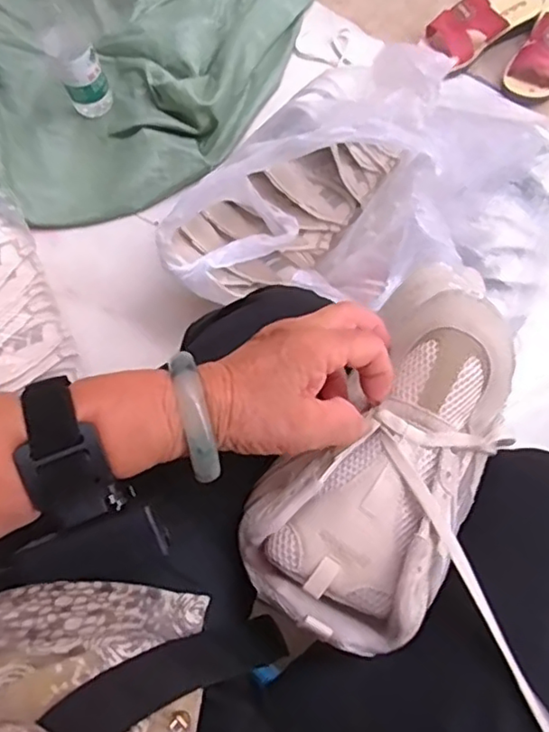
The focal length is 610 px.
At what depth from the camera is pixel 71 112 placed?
37.26 inches

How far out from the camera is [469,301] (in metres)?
0.356

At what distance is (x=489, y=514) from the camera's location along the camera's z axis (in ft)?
1.429

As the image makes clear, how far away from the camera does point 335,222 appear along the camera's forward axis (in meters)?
0.806

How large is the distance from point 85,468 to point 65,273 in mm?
708

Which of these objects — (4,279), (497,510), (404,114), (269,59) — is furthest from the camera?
(269,59)

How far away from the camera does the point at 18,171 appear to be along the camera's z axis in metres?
0.922

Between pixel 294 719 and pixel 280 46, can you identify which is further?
pixel 280 46

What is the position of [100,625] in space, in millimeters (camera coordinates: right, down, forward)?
(-93, 139, 334)

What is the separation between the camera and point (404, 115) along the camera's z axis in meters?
0.547

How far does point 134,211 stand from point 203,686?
0.731 meters

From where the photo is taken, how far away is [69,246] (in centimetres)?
90.8

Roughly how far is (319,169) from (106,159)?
1.131ft

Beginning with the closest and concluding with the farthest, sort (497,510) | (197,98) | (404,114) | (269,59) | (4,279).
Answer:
(497,510) → (404,114) → (4,279) → (197,98) → (269,59)

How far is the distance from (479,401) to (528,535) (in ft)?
0.422

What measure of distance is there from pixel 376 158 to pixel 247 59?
272 millimetres

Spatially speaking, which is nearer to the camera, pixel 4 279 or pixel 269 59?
pixel 4 279

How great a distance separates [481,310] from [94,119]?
31.61 inches

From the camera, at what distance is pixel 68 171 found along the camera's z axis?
0.919 meters

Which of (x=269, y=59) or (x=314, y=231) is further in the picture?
(x=269, y=59)

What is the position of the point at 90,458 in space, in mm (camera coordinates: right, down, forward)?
(-81, 41, 274)

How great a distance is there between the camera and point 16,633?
323 mm

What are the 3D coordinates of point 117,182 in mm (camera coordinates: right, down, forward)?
(-233, -273, 905)
